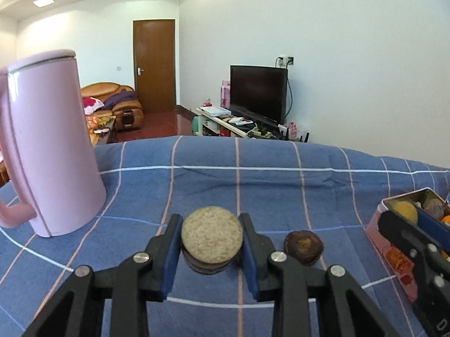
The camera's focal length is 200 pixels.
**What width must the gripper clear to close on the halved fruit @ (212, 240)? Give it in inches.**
It measures about 1.2 inches.

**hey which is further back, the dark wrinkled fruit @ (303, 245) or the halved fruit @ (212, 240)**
The dark wrinkled fruit.

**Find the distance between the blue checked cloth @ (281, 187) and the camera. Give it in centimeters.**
Somewhere near 25.3 centimeters.

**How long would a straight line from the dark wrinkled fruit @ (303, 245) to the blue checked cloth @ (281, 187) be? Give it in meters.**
Estimated: 0.097 meters.

